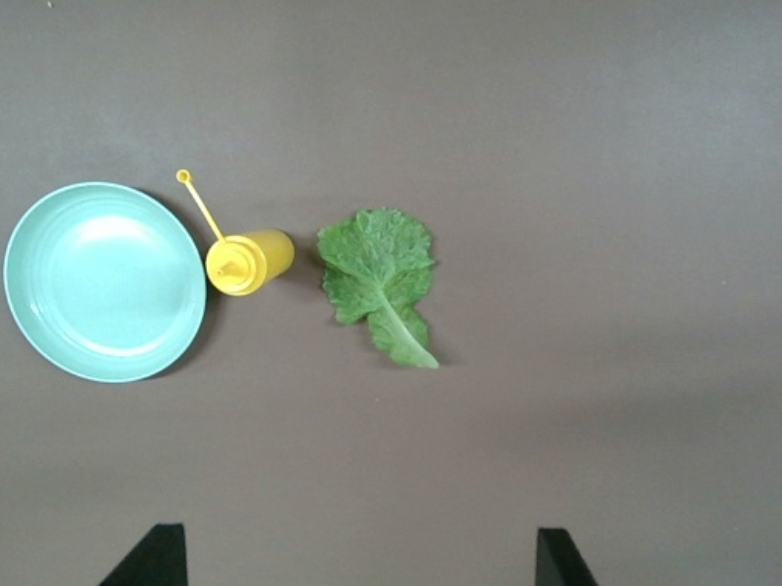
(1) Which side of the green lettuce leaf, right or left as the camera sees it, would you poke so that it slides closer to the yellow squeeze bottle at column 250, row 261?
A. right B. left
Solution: A
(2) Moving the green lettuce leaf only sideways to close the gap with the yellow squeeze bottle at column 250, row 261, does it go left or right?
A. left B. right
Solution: A
